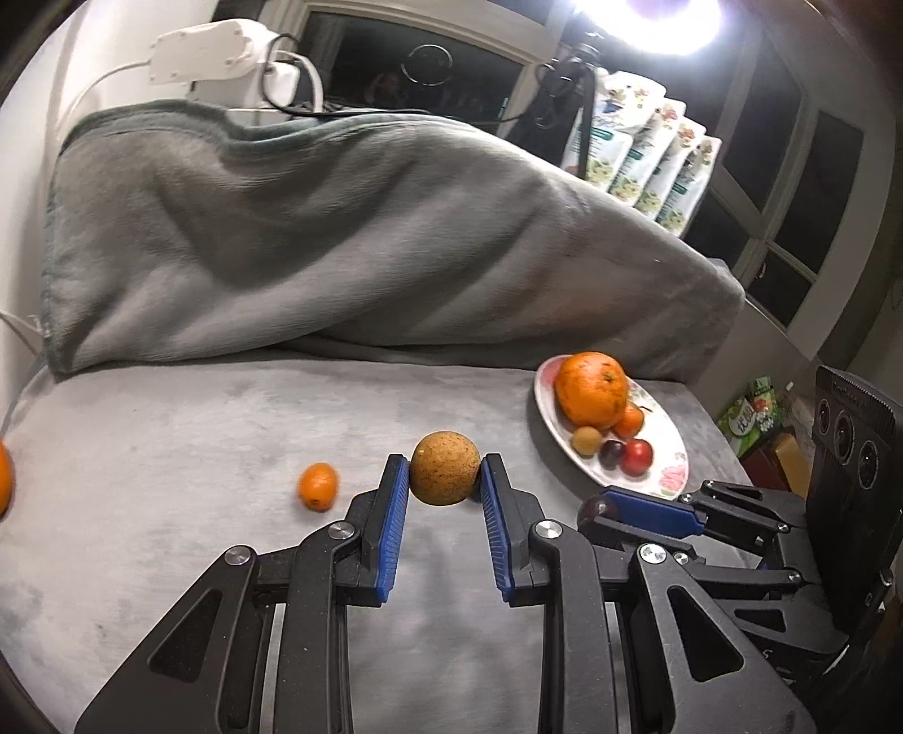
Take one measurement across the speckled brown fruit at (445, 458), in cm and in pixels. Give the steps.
Real span ≈ 2.8 cm
Edges: (445, 431), (445, 506)
Span in the image = 506 - 431 = 75 px
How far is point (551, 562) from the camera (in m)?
0.071
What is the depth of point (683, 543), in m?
0.108
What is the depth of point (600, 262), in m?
0.290
